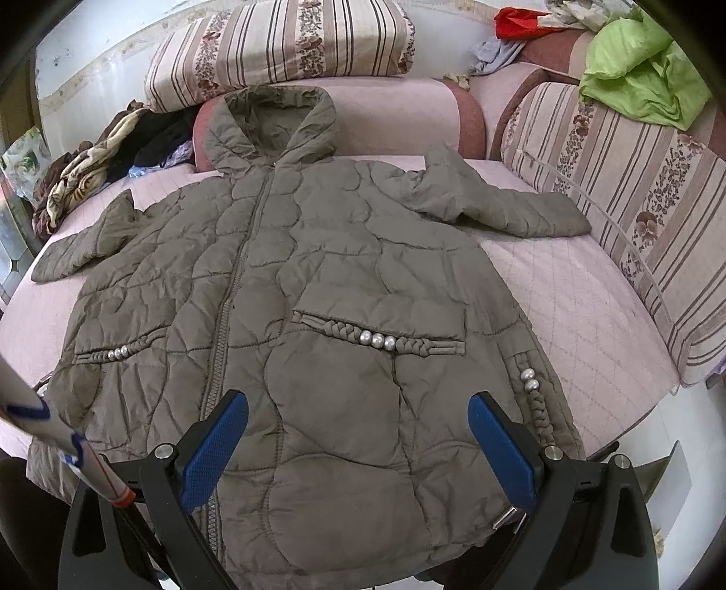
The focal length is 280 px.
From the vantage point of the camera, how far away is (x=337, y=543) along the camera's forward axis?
0.120 meters

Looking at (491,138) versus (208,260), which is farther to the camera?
(491,138)

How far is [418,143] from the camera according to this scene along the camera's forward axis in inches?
24.84

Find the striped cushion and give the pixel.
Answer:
[635,191]

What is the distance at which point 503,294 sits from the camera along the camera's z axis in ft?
0.745

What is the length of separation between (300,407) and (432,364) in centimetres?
9.9

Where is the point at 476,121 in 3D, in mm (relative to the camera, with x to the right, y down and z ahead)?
(335, -547, 607)

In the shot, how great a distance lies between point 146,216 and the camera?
1.254ft

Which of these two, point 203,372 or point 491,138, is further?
point 491,138

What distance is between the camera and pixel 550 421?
0.518 ft

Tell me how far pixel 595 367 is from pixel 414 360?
0.757 feet

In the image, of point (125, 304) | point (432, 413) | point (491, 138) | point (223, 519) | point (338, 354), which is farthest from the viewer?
point (491, 138)

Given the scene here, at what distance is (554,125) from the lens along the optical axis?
0.431 metres

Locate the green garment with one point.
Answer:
(640, 77)

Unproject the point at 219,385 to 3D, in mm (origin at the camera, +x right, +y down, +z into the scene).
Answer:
(-103, 53, 184)

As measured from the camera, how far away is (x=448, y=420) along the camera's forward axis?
0.561 feet

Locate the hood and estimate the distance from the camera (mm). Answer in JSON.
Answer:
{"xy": [277, 123], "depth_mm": 510}

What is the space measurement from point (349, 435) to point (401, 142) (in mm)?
709

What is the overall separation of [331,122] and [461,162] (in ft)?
0.914

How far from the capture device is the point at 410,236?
0.301 meters
